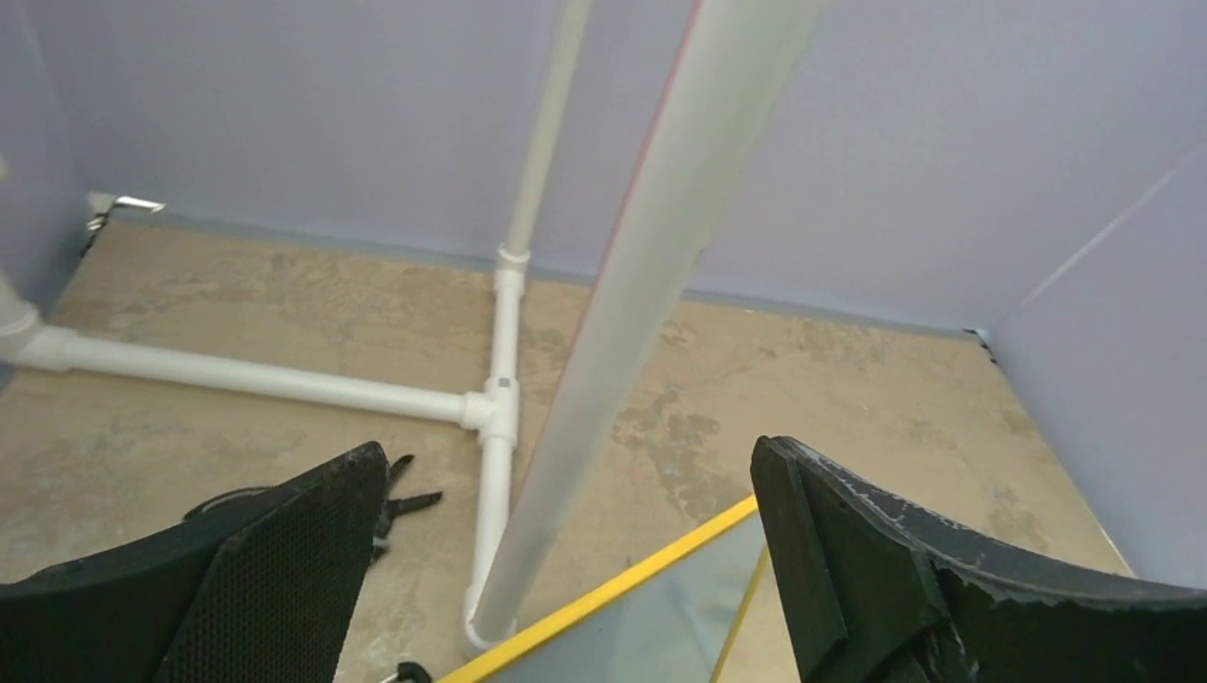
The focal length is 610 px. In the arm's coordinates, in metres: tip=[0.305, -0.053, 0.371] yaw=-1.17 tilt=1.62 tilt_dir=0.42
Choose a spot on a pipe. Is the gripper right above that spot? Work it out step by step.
Pipe: at (747, 36)
Going straight down, the gripper lands: below the image
Gap right in the image ~ 0.008 m
Gap up in the image ~ 0.043 m
Image right, in the arm's axes = (cos(yaw), sin(yaw)) = (cos(-1.17), sin(-1.17)) = (0.390, -0.921)
Image up, in the arm's axes = (-sin(yaw), cos(yaw)) = (0.921, 0.390)
Move = gap right * image right + gap up * image up = 0.008 * (0.390, -0.921) + 0.043 * (0.921, 0.390) = (0.043, 0.009) m
New position = tip + move = (0.305, -0.053) + (0.043, 0.009) = (0.348, -0.044) m
Length of the move = sqrt(0.043**2 + 0.009**2) = 0.044 m
Lined up (within 0.02 m)? 0.044 >= 0.02, so no
